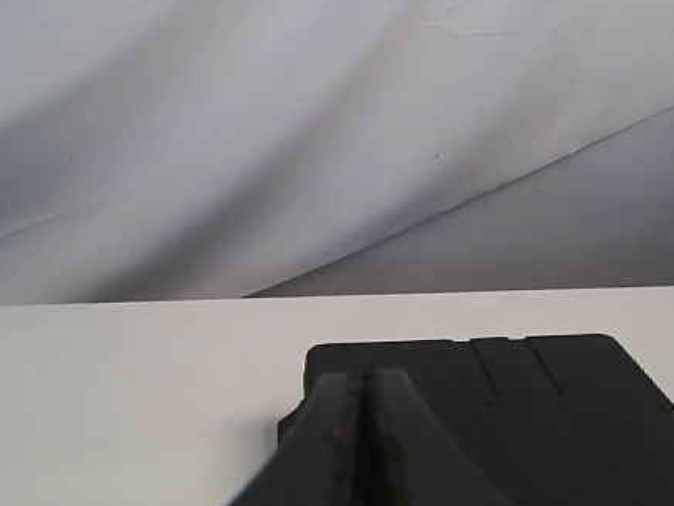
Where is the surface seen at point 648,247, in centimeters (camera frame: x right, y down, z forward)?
(42.7, -0.7, 104.3)

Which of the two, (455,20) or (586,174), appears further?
(586,174)

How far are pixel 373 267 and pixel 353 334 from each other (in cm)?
35.7

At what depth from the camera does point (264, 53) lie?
0.871 metres

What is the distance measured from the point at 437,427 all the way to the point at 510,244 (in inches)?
37.19

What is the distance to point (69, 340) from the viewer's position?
64.7cm

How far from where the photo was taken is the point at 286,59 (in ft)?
2.875

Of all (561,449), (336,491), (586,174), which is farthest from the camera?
(586,174)

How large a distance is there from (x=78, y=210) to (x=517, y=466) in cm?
66.9

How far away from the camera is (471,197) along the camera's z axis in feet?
3.200

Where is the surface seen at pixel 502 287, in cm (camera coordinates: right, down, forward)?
(22.6, 4.8, 103.9)

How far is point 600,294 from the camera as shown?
2.375 ft

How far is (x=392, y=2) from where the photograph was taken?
2.856 ft

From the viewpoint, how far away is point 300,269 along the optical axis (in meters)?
0.984

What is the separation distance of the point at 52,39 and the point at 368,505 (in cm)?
84.1

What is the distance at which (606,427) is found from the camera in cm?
42.6

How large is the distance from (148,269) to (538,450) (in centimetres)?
64.7

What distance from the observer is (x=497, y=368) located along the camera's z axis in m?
0.486

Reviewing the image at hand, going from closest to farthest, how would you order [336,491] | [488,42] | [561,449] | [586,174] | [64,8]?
1. [336,491]
2. [561,449]
3. [64,8]
4. [488,42]
5. [586,174]

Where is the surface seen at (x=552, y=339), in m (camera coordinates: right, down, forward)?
(0.148, 0.059, 0.522)

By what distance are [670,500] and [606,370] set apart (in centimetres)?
12.5

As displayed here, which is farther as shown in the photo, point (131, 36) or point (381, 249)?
point (381, 249)
